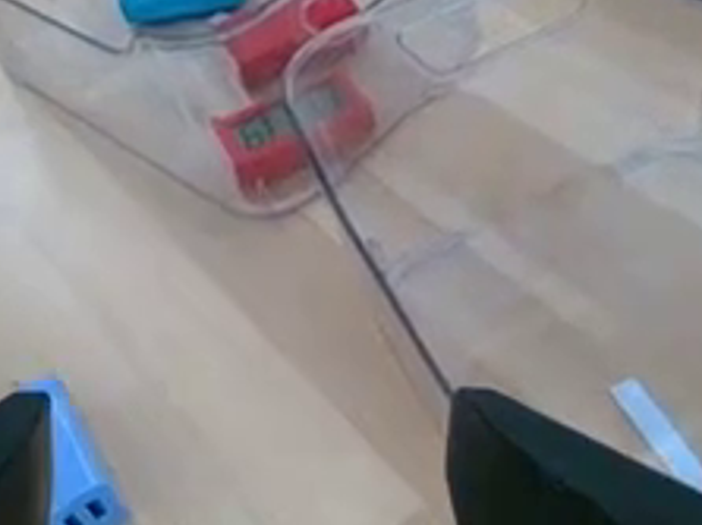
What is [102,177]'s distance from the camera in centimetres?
46.7

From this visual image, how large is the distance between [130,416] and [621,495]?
319mm

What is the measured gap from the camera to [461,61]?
474 millimetres

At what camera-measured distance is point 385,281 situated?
1.324 feet

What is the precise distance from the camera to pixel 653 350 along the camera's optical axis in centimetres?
36.7

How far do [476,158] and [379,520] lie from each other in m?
0.162

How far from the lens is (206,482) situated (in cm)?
35.9

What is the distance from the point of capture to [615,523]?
0.078m

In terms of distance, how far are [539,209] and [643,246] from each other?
0.134 feet

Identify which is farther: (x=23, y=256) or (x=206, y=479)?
(x=23, y=256)

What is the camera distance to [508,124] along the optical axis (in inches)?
17.49

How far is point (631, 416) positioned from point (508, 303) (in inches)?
2.37

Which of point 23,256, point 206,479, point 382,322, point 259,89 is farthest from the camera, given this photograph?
point 259,89

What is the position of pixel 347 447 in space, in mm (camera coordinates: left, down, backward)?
(3, 64, -360)

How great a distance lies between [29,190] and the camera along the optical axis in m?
0.471

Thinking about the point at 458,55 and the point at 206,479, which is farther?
the point at 458,55

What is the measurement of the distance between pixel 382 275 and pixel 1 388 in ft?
0.523

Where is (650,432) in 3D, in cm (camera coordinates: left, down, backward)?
(-9.3, 5.4, -34.8)

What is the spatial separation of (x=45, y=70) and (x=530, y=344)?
11.77 inches

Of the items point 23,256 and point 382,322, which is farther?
point 23,256

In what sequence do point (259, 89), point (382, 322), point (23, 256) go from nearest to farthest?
point (382, 322) < point (23, 256) < point (259, 89)

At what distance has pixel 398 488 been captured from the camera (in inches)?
13.73

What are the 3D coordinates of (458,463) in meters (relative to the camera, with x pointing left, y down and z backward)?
(-0.010, 0.021, -0.108)
